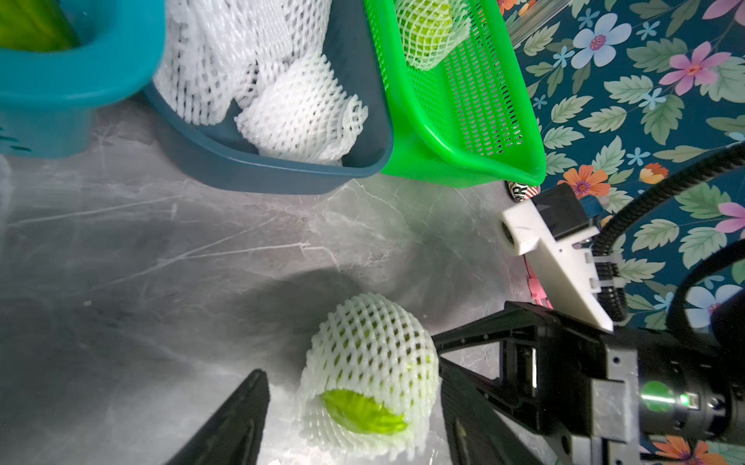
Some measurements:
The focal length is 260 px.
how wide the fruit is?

~0.8 in

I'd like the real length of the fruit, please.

~1.9 in

